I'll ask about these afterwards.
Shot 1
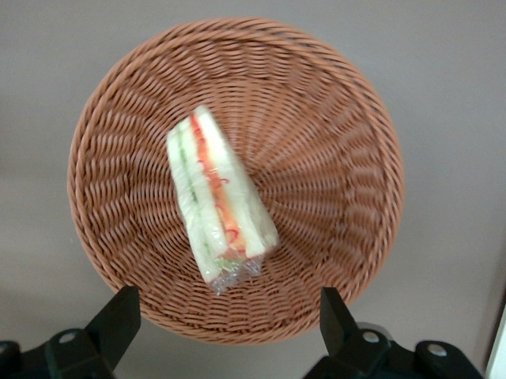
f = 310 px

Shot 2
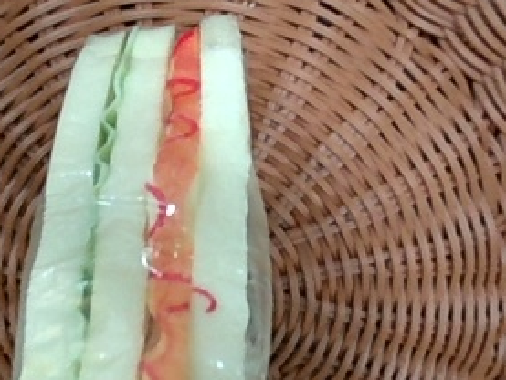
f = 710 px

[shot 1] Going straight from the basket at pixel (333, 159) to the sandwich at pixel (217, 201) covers 14 cm.
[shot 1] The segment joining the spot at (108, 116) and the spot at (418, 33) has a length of 30 cm.
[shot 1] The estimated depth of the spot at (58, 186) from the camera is 32 cm.
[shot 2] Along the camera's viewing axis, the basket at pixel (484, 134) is 23 cm out.
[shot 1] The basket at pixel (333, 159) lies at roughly 30 cm from the camera.
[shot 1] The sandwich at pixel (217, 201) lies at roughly 22 cm from the camera.
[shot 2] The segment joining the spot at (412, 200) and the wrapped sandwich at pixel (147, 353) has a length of 12 cm.
